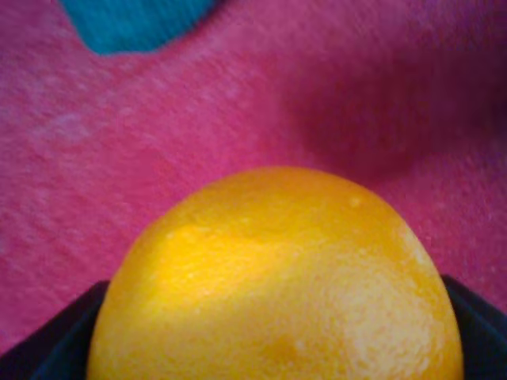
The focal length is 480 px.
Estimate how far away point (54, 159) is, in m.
0.22
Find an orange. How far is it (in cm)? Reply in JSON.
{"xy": [277, 277], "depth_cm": 7.7}
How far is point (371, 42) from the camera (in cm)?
20.5
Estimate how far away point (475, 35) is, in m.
0.21
